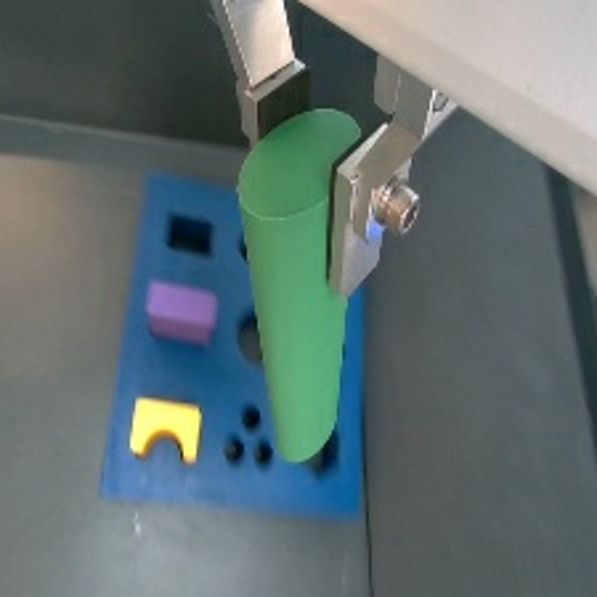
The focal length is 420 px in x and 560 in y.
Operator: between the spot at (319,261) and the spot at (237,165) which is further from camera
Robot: the spot at (237,165)
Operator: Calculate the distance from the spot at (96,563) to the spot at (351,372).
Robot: 0.269 metres
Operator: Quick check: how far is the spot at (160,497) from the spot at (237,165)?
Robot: 0.287 metres
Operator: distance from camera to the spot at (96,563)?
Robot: 0.359 metres
